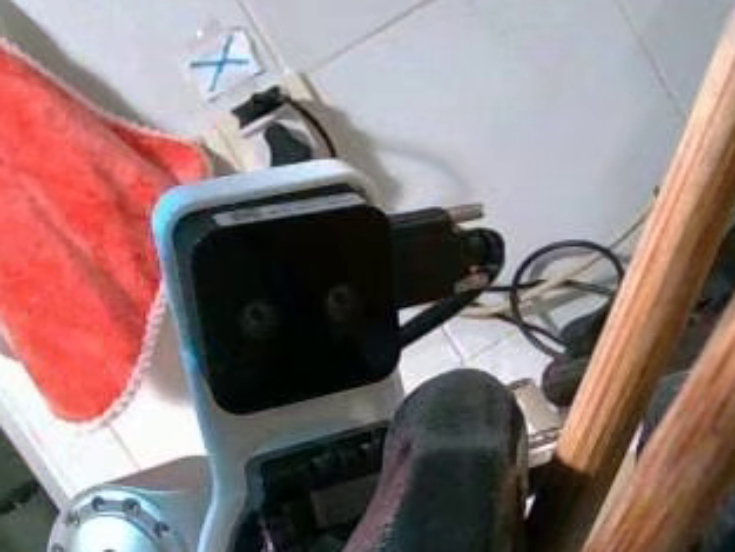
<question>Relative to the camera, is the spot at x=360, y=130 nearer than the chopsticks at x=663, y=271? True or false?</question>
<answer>false</answer>
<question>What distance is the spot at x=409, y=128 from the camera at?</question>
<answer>around 0.873m</answer>
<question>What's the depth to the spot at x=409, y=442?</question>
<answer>around 0.081m</answer>
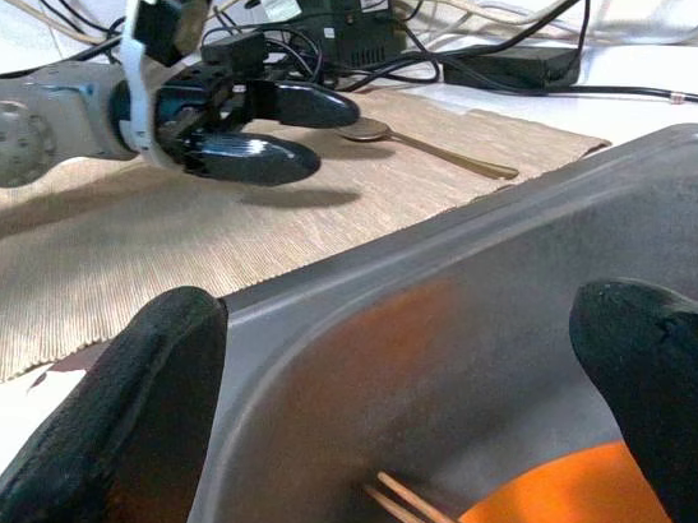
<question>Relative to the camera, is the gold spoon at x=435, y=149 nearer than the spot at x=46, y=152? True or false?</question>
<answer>false</answer>
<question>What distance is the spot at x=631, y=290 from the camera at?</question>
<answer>around 0.086m</answer>
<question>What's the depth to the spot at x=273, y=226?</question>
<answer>around 0.301m</answer>
